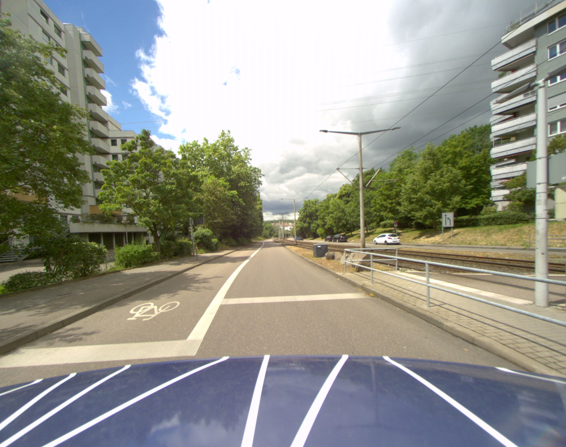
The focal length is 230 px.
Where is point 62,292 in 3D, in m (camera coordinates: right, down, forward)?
(-6.99, 2.18, 6.70)

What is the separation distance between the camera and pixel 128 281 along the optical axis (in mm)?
8427

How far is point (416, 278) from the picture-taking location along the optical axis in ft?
26.4

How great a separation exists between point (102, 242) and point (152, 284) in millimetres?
27750

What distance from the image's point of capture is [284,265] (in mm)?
13585

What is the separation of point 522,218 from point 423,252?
1658 centimetres

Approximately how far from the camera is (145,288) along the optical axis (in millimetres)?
7208

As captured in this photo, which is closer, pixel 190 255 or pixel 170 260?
pixel 170 260

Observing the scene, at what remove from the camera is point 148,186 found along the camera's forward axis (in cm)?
1579

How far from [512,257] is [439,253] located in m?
3.94

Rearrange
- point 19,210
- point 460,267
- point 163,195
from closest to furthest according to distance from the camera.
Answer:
point 19,210
point 460,267
point 163,195

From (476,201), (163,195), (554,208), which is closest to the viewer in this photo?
(554,208)

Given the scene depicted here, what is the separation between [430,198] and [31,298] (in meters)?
33.9

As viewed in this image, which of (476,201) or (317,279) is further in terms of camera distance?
(476,201)

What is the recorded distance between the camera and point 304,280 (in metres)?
8.54

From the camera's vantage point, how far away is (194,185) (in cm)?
1721

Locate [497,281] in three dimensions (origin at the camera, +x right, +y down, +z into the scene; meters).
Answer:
(6.26, 1.74, 7.18)

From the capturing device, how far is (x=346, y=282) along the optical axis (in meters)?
7.72

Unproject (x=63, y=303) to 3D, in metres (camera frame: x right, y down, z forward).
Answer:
(-5.77, 2.09, 5.54)

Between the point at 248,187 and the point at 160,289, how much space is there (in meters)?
29.3

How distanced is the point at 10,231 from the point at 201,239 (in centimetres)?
1627

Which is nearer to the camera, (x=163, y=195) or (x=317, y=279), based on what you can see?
(x=317, y=279)

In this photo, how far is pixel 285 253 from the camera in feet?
75.0
